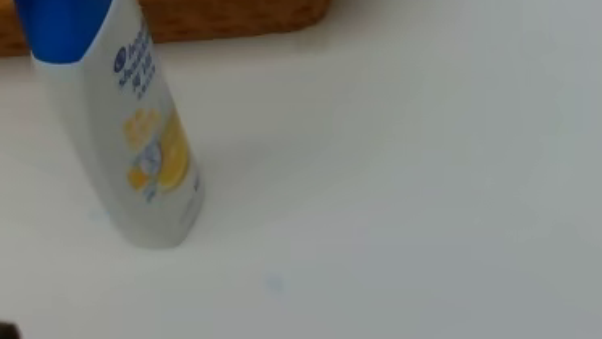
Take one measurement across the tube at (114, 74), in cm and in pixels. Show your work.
Physical size ~ 4.6 cm
Edges: (50, 98), (155, 60)
Apparent size = sqrt((155 - 50)**2 + (98 - 60)**2) = 112 px
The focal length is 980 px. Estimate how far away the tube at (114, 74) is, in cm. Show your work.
Depth = focal length * physical size / apparent size = 980 * 4.6 / 112 = 40.2 cm
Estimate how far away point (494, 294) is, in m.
0.444
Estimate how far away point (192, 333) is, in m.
0.443
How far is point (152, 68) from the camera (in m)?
0.418
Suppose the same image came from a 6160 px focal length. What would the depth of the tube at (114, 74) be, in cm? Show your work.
Depth = focal length * physical size / apparent size = 6160 * 4.6 / 112 = 253.0 cm
